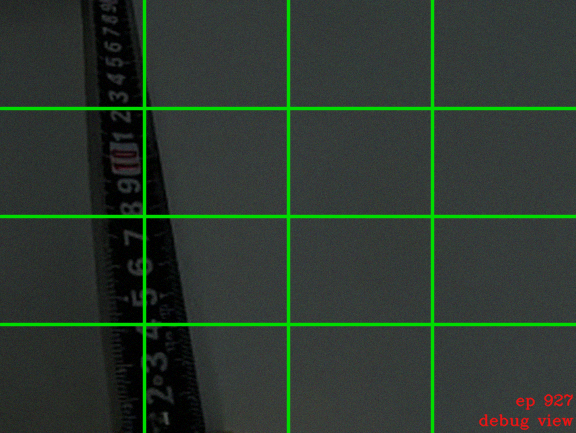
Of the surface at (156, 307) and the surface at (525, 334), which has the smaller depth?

The surface at (156, 307).

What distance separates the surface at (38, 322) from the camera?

0.123 m.

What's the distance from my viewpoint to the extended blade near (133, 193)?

0.134 m.

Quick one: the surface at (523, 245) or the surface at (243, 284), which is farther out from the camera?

The surface at (523, 245).

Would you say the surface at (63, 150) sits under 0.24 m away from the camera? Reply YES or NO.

YES.

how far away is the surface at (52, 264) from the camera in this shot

0.131 m.

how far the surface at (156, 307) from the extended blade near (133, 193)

0.039 m.

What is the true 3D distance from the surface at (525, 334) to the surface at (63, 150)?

0.201 m.

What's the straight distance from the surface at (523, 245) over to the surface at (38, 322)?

0.197 m.

